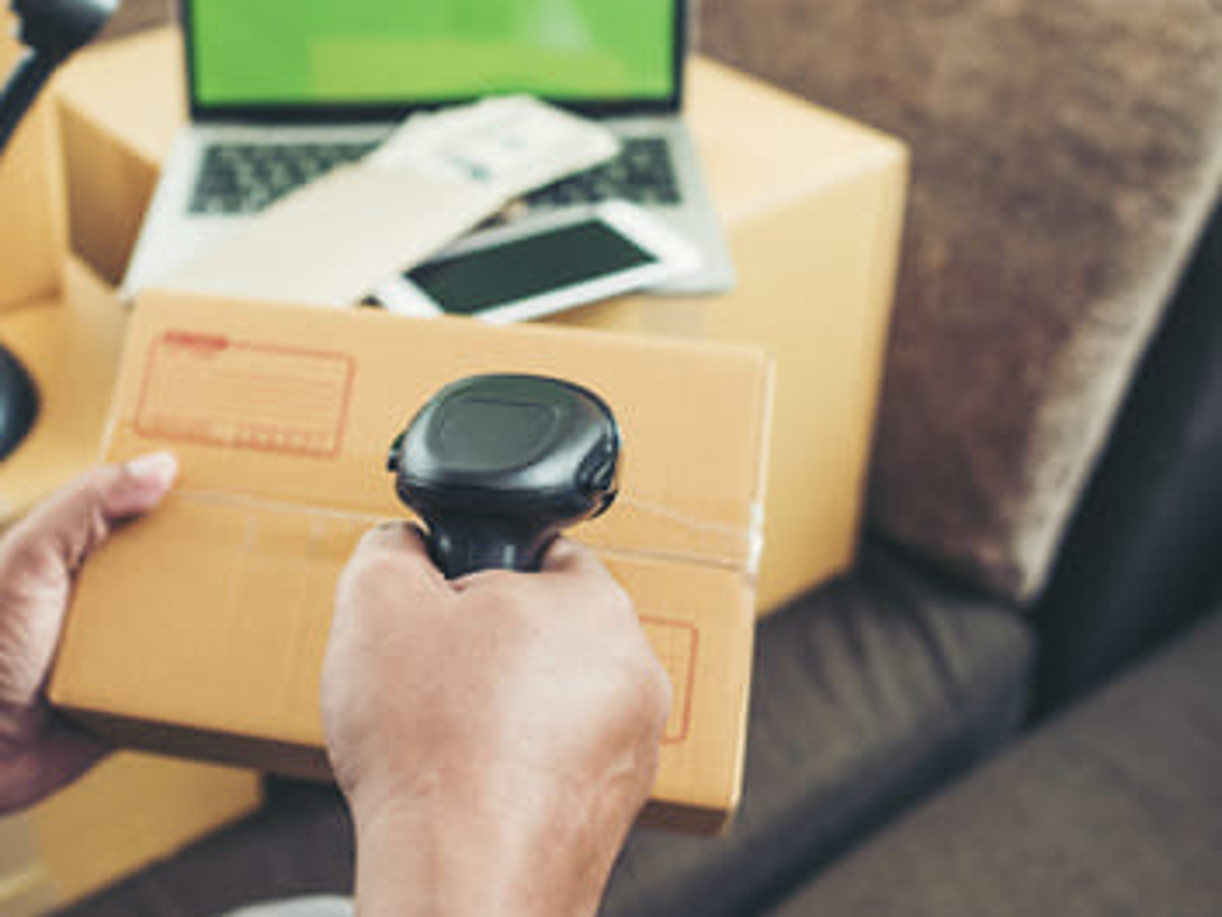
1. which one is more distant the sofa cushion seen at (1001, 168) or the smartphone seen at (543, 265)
the sofa cushion
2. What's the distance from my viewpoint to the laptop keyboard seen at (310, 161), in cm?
114.5 cm
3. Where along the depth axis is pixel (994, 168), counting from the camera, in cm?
120.6 cm
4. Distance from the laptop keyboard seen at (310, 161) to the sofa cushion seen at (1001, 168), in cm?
41.6 cm
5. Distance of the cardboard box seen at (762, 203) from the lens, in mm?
1089 mm
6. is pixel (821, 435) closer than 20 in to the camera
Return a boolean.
false
